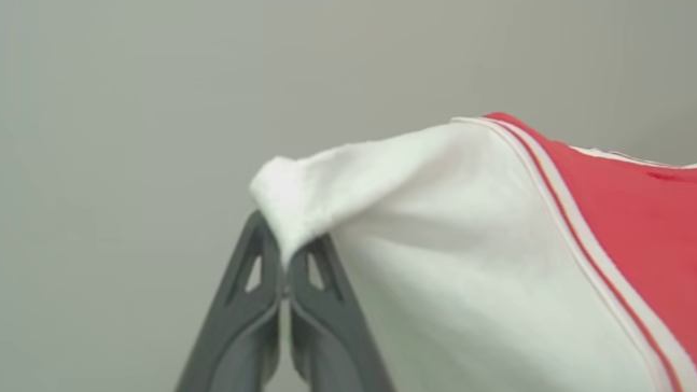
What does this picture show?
It shows a gripper holding up part of a white and red cloth item in front of a plain gray background.

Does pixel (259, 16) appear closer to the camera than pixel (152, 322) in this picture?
Yes.

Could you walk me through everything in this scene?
A dark gray two-fingered gripper is pinching a piece of white and red fabric near one end. The fabric has white and red trim running along the border between its colors and spreads off toward the right. Behind it is a plain, grayish background with nothing else on it.

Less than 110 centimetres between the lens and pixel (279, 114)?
Yes.

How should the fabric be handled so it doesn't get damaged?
Grip it firmly but gently, and move it slowly so it doesn't slip or get pulled out of shape.

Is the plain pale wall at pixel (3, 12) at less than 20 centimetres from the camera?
No.

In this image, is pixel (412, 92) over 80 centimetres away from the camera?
No.

